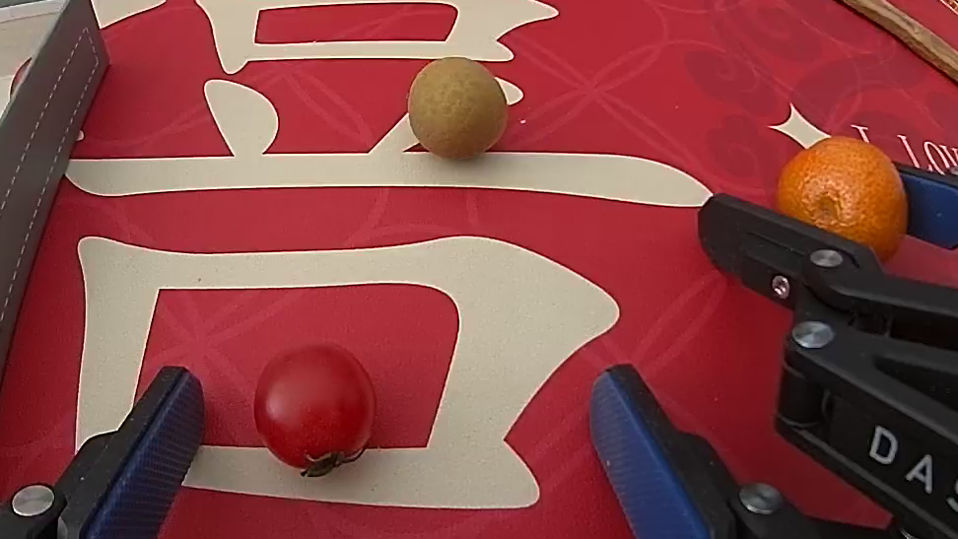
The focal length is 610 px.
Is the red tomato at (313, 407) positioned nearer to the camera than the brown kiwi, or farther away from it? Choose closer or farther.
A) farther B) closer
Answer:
B
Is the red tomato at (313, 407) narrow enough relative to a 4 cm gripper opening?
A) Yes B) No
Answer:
A
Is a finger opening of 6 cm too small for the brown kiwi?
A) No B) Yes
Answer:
A
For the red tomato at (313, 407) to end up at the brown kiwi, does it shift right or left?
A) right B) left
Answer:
A
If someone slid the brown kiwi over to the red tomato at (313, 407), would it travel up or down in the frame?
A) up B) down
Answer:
B
